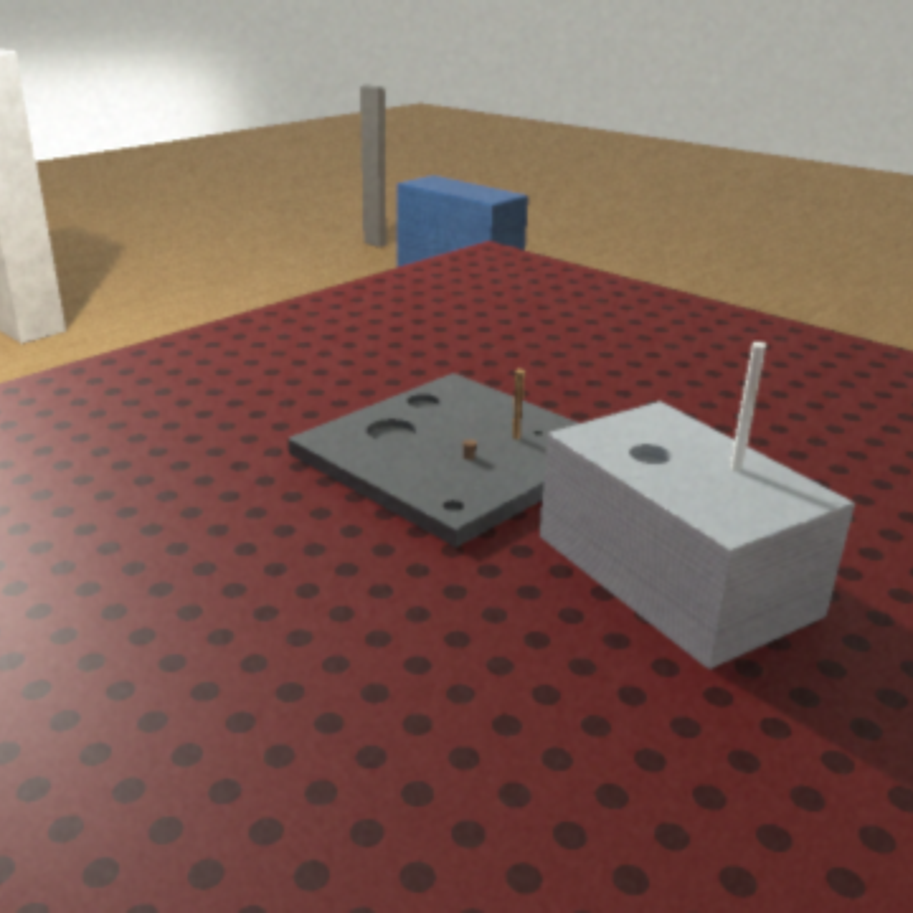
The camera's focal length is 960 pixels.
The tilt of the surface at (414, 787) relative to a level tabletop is 0 deg.
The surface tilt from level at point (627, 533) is 90 deg.
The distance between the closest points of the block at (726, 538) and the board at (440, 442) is 0.020 meters.
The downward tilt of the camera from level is 28 deg.
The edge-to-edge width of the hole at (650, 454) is 0.018 meters.
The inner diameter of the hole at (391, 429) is 0.027 meters.
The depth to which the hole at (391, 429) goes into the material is 0.005 meters.
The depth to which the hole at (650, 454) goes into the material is 0.006 meters.
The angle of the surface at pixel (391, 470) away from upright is 90 deg.
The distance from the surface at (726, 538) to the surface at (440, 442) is 0.190 meters.
